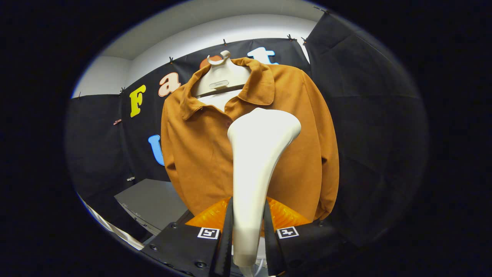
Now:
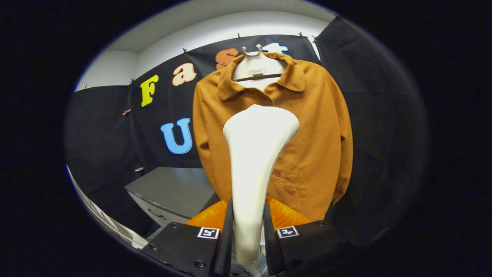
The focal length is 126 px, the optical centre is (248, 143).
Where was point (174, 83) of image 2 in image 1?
[160, 93]
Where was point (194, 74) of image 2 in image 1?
[178, 85]
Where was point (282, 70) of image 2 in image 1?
[246, 80]
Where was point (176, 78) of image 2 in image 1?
[162, 88]
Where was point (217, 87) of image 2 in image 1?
[179, 105]
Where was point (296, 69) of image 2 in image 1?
[265, 76]
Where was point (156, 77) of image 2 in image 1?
[143, 87]
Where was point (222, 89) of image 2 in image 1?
[183, 107]
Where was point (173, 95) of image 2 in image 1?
[158, 107]
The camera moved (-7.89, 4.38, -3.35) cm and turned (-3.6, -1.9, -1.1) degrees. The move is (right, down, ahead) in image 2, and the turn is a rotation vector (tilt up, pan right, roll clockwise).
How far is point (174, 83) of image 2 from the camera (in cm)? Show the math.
In image 1: (160, 93)
Lens distortion: too large to triangulate
Depth ≈ 80.2 cm
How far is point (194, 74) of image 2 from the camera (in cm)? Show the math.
In image 1: (178, 85)
Lens distortion: too large to triangulate
Depth ≈ 77.9 cm
